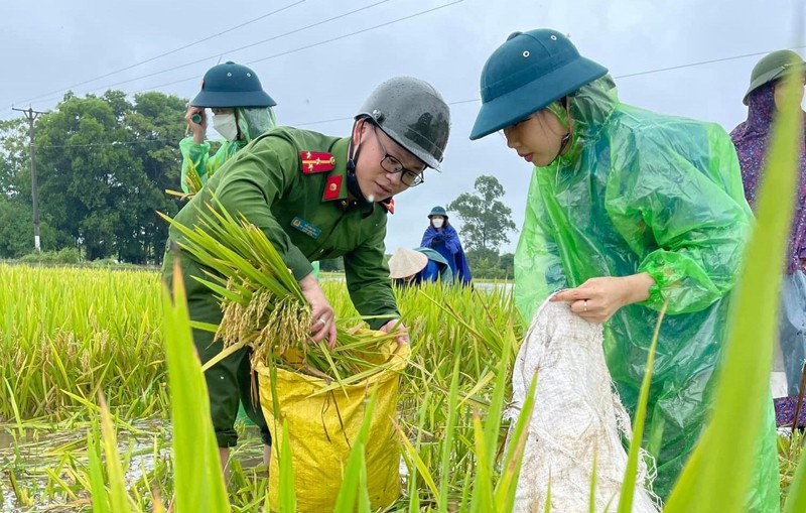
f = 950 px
Calculate the distance from the bundle of rice stalks at pixel (270,303) to the black eyeglasses at pixel (398,166).
Answer: 50 cm
Looking at this photo, what's the depth of the gray camouflage helmet at pixel (411,117)?
Answer: 234 cm
Please report the distance between the lens and the black eyeglasses.
Answer: 236 cm
Where along the depth axis is the bundle of rice stalks at pixel (270,303), counting from the camera?
Answer: 210 cm
need distance the blue pith helmet at pixel (529,78) to the gray camouflage helmet at pixel (411,117)
Answer: 51 cm
Can you measure the spot at (251,316) to the spot at (318,189)?
Answer: 48 cm
camera to the blue pith helmet at pixel (529,78) longer than camera to the spot at (318,189)? Yes or no?
Answer: no
What depth does the camera see the spot at (804,321) at?
Answer: 305 cm
